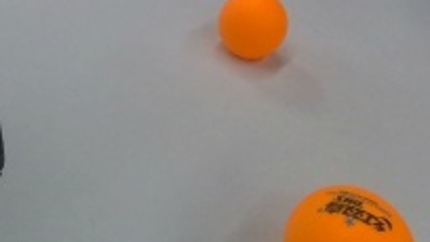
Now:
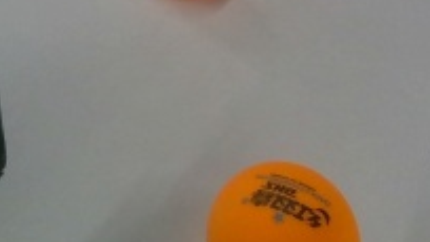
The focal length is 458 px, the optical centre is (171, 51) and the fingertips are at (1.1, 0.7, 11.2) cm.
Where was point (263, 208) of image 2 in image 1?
[336, 215]
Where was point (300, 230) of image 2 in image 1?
[368, 233]
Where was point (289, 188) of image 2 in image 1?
[357, 200]
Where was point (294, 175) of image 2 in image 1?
[359, 193]
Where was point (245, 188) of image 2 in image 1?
[319, 201]
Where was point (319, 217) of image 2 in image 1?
[382, 223]
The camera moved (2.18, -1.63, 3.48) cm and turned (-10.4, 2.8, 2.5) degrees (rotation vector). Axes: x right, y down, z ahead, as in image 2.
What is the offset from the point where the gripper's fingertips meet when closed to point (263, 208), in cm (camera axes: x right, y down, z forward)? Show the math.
Same point in image 1: (336, 215)
Lens distortion: small
With the camera's turn undone = (336, 215) rotated by (10.4, -2.8, -2.5) degrees = (309, 118)
Parallax in y = 118 − 208 = -90 px
Pixels from centre = 118 − 51 = 67 px
Depth = (focal length × move down − pixels from centre × move ahead) / parallax = (458 × (-1.63) − 67 × 3.48) / (-90) = (-746.54 − 233.16) / (-90) = -979.7 / (-90) = 10.9 cm
Right of the camera = (x − centre x) × depth / focal length = (263 − 171) × 10.9 / 458 = 2.2 cm
Down from the camera = (y − centre y) × depth / focal length = (208 − 51) × 10.9 / 458 = 3.7 cm
Offset = (right, down, depth) − fingertips = (2.2, 3.7, 10.9) − (1.1, 0.7, 11.2) = (1.1, 3.0, -0.3) cm
Would closing now pinch that exact spot? no
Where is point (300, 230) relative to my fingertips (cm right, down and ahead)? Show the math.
Same point in image 1: (368, 233)
Lens distortion: small
With the camera's turn undone = (368, 233) rotated by (10.4, -2.8, -2.5) degrees = (338, 132)
Parallax in y = 132 − 230 = -98 px
Pixels from centre = 132 − 51 = 81 px
Depth = (focal length × move down − pixels from centre × move ahead) / parallax = (458 × (-1.63) − 81 × 3.48) / (-98) = (-746.54 − 281.88) / (-98) = -1028.42 / (-98) = 10.5 cm
Right of the camera = (x − centre x) × depth / focal length = (300 − 171) × 10.5 / 458 = 3.0 cm
Down from the camera = (y − centre y) × depth / focal length = (230 − 51) × 10.5 / 458 = 4.1 cm
Offset = (right, down, depth) − fingertips = (3.0, 4.1, 10.5) − (1.1, 0.7, 11.2) = (1.9, 3.4, -0.7) cm
Would closing now pinch that exact spot? no
